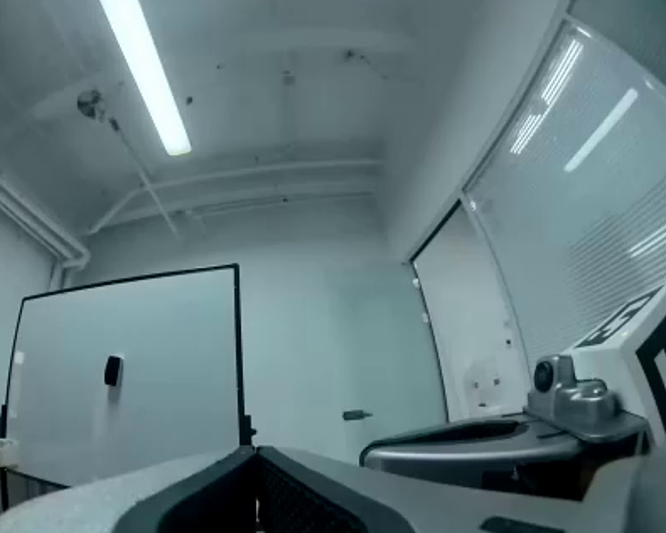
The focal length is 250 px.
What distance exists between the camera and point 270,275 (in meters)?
2.331

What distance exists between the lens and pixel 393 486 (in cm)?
6.2

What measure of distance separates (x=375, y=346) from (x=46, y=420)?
2.249 m

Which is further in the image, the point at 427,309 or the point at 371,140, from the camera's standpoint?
the point at 371,140

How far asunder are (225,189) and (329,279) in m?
1.438

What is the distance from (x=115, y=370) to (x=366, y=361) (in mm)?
1856

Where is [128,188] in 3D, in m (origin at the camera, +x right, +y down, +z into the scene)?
(-2.111, -0.984, 2.201)

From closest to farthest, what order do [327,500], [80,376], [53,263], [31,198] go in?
[327,500] → [80,376] → [31,198] → [53,263]

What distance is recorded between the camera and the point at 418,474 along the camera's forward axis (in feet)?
0.333

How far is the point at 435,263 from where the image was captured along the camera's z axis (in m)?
2.323

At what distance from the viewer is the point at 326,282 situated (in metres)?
2.384

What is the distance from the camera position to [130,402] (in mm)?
597

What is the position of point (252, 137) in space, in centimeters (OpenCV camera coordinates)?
(-70.2, -126.9, 232.1)

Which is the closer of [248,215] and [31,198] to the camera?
[31,198]

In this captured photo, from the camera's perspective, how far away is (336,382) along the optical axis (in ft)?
6.418

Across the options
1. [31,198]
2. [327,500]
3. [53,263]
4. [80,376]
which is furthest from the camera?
[53,263]

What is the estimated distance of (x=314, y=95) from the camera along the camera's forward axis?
2.141 metres

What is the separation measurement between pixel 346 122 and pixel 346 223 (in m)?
0.994

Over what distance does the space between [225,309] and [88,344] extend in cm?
59.5

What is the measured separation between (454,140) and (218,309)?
195.1 centimetres

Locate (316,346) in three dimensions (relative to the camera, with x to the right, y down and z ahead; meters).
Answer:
(-0.122, 0.663, 2.071)

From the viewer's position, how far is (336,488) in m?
0.060

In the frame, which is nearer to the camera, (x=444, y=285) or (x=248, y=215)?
(x=444, y=285)
